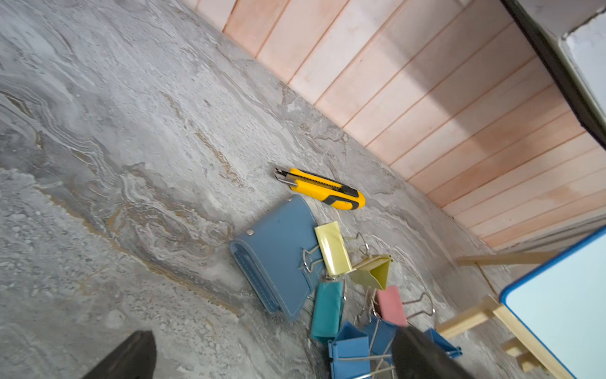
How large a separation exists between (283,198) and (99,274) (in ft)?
0.605

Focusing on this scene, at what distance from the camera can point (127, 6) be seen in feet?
0.902

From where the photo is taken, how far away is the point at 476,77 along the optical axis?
47.3 centimetres

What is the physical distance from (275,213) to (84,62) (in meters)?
0.214

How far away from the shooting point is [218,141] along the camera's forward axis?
26.9 centimetres

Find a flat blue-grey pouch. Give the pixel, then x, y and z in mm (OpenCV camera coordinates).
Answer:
[275, 258], at (-25, 56, 221)

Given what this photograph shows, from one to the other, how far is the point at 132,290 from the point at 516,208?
81.2 centimetres

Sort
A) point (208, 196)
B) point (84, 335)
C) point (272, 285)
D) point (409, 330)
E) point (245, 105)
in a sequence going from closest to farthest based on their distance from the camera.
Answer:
point (409, 330) → point (84, 335) → point (272, 285) → point (208, 196) → point (245, 105)

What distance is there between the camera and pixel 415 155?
579 millimetres

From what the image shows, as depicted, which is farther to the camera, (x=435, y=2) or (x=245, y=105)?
(x=435, y=2)

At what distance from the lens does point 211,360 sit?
172mm

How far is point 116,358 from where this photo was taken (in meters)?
0.071

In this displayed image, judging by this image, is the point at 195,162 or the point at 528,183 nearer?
the point at 195,162

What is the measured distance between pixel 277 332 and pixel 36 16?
329mm

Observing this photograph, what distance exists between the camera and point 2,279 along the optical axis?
121 millimetres

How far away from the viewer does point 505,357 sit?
47.2 cm

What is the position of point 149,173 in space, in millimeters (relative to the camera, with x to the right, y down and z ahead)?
(-129, -12, 203)

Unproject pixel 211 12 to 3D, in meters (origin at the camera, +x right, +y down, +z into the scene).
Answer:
(-0.147, -0.264, 0.398)
